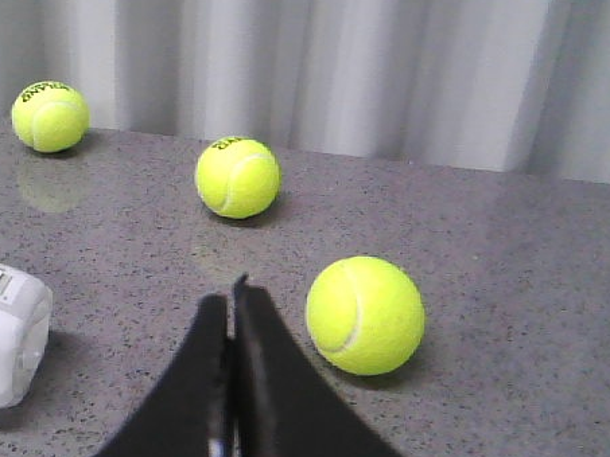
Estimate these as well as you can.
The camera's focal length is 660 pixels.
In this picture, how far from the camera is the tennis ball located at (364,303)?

Looks like 0.356 m.

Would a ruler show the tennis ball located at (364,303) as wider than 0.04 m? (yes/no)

yes

